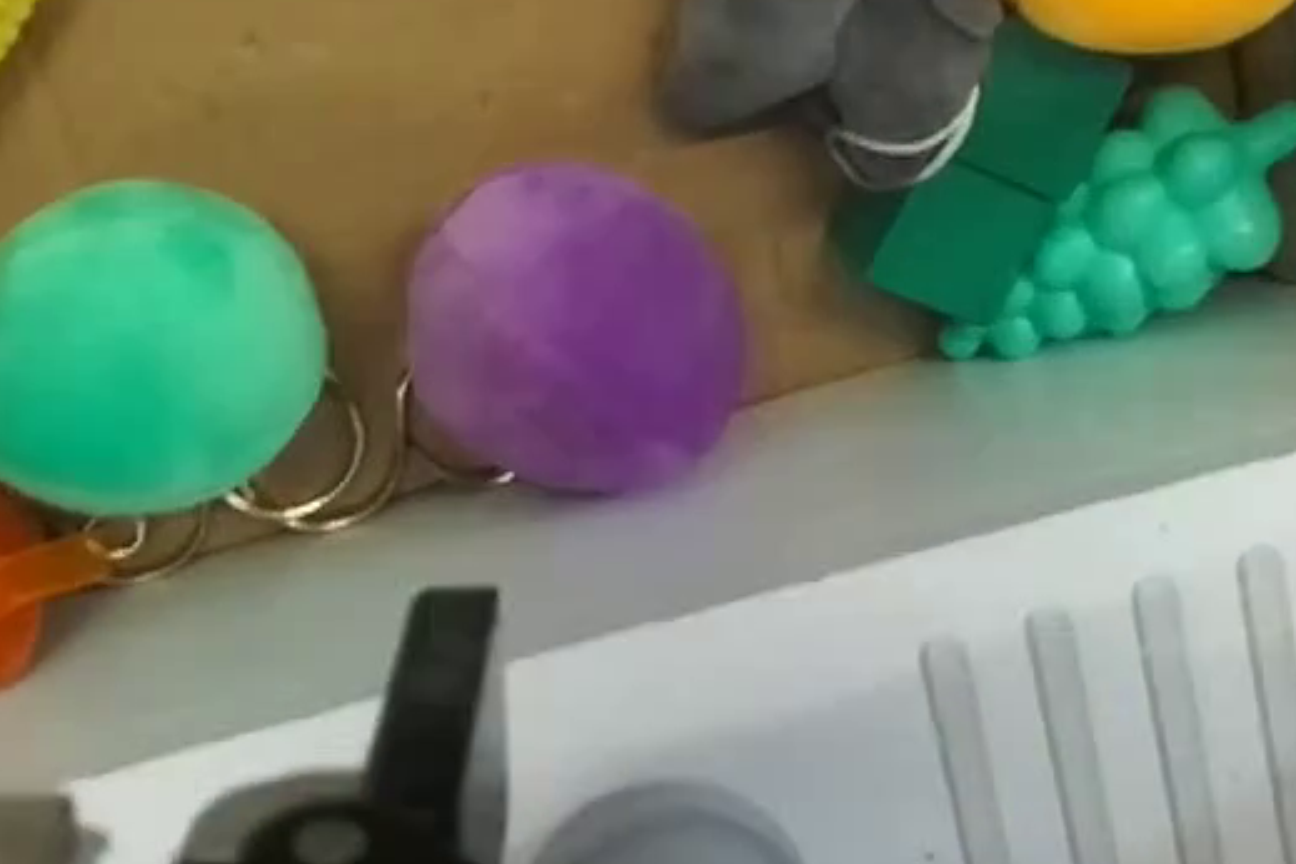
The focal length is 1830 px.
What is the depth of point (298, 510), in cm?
38.5
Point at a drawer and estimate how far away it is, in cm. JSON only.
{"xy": [1052, 615], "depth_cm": 31.0}
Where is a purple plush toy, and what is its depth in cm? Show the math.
Pixel: (575, 320)
Edge pixels: (408, 329), (742, 329)
Span in the image = 742 − 408 = 334 px
Physical span ≈ 6.5 cm
Distance from the camera = focal length × physical span / span in the image = 1830 × 6.5 / 334 = 35.6 cm
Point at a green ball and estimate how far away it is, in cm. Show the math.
Pixel: (143, 328)
Edge pixels: (136, 181), (136, 515)
Span in the image = 515 − 181 = 334 px
Physical span ≈ 6.0 cm
Distance from the camera = focal length × physical span / span in the image = 1830 × 6.0 / 334 = 32.9 cm
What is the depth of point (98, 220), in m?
0.325
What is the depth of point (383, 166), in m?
0.369
